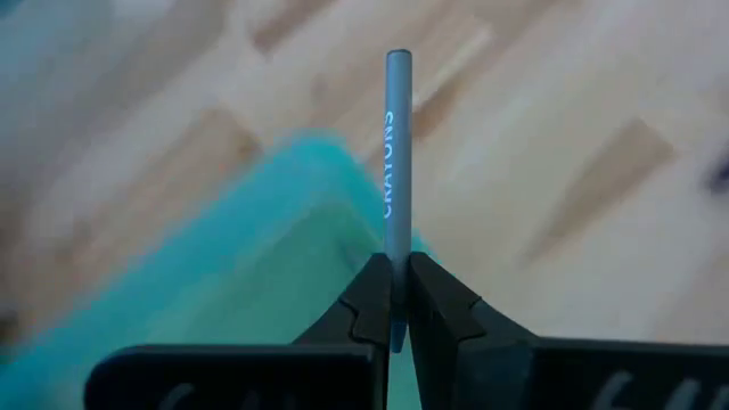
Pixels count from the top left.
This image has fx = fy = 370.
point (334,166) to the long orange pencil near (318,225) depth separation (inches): Not visible
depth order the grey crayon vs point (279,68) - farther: point (279,68)
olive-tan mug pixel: Not in view
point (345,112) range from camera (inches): 8.7
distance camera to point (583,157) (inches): 8.5
